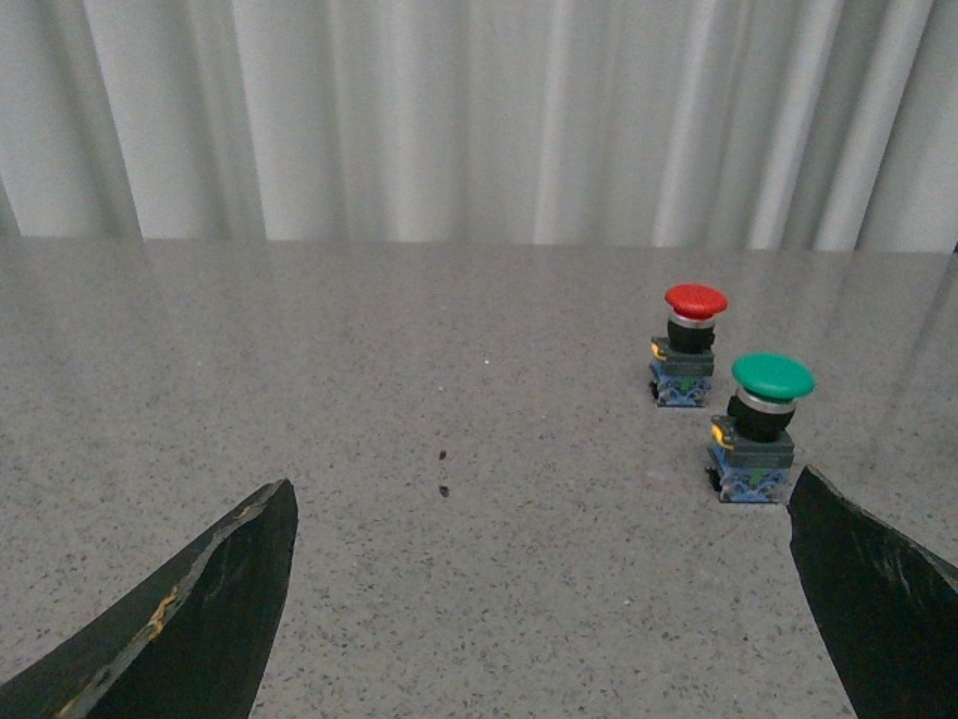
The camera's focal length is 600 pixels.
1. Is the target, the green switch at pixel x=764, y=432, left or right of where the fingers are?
I'm going with right.
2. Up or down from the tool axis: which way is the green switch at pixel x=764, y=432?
Go down.
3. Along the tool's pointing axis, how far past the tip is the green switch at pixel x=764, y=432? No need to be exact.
About 17 cm.
